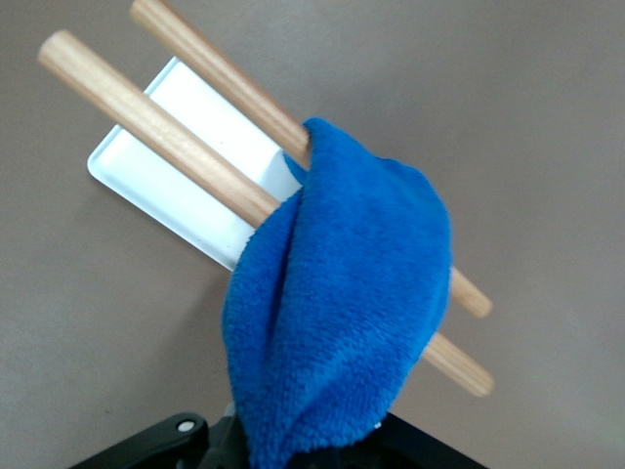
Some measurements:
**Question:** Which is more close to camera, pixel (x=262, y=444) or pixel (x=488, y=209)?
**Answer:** pixel (x=262, y=444)

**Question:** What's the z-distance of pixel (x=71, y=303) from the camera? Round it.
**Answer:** 10 in

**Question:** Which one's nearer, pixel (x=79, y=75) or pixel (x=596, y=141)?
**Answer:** pixel (x=79, y=75)

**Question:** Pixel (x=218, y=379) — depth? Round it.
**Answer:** 11 in

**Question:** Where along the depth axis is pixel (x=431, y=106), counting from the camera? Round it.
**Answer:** 13 in

